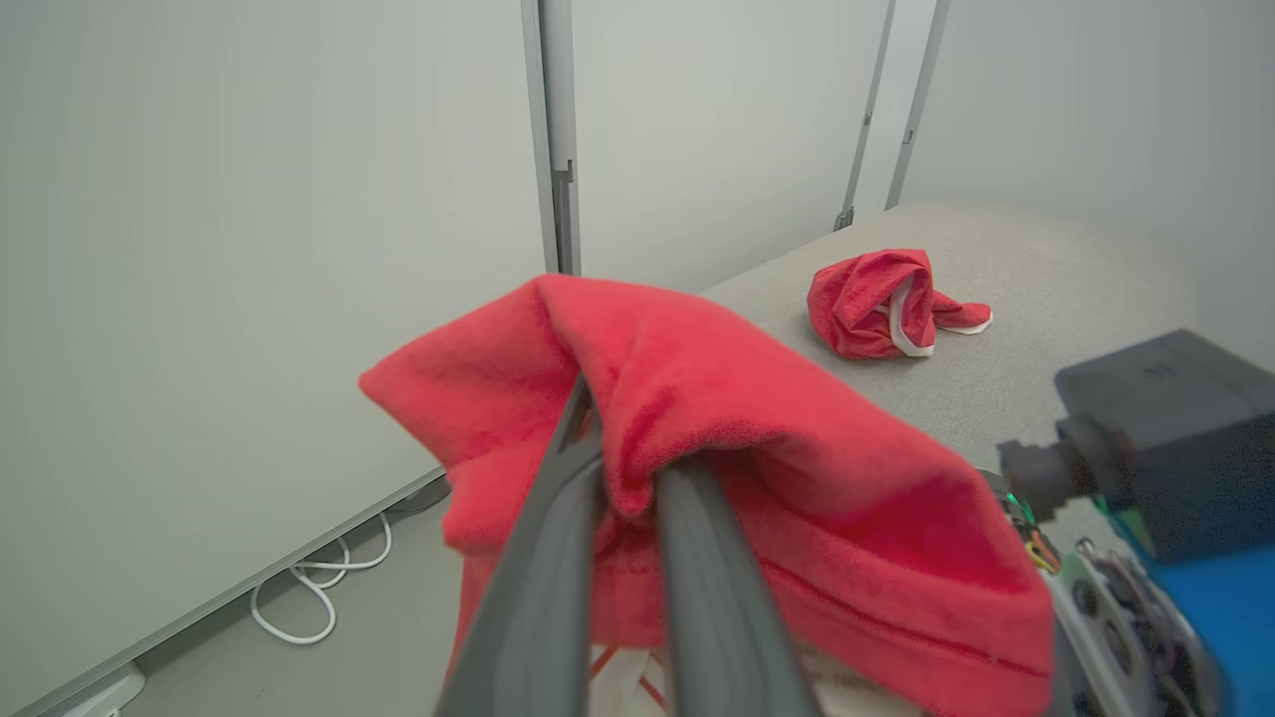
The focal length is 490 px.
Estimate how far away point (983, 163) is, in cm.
118.9
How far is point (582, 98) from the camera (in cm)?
70.9
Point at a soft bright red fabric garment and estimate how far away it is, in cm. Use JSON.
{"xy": [879, 307], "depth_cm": 48.3}
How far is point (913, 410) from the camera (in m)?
0.445
